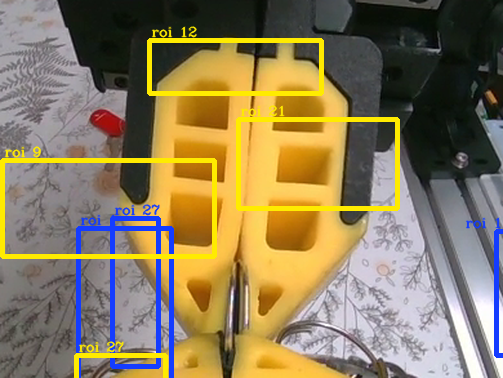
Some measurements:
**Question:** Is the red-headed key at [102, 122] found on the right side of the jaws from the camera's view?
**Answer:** no

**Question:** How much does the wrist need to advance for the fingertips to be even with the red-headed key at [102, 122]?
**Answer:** About 40 centimeters.

